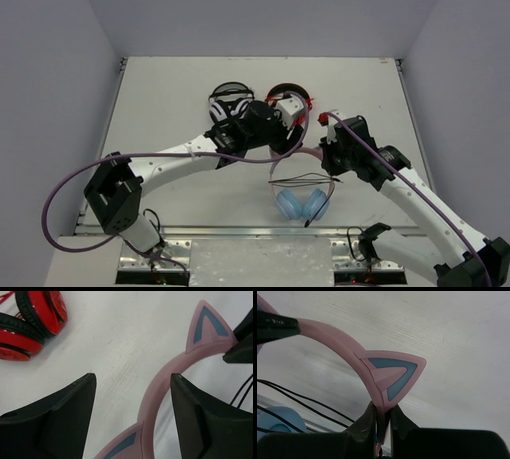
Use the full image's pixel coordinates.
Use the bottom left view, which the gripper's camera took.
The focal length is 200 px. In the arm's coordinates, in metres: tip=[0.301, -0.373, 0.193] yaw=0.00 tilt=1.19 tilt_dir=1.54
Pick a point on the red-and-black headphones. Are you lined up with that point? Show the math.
Red-and-black headphones: pixel (21, 314)
Going straight down, the gripper lands at: (127, 399)
Error right in the image ~ -0.151 m
Error up in the image ~ 0.108 m
Image right, in the arm's axes = (cos(yaw), sin(yaw)) = (cos(0.00), sin(0.00)) = (1.000, 0.000)
Image up, in the arm's axes = (-sin(yaw), cos(yaw)) = (0.000, 1.000)
Move = error right * image right + error up * image up = -0.151 * (1.000, 0.000) + 0.108 * (0.000, 1.000) = (-0.151, 0.108) m
Target = tip + move = (0.301, -0.373) + (-0.151, 0.108) = (0.150, -0.265) m
Length of the move = sqrt((-0.151)**2 + 0.108**2) = 0.186 m
Lined up (within 0.02 m)? 0.186 >= 0.02, so no
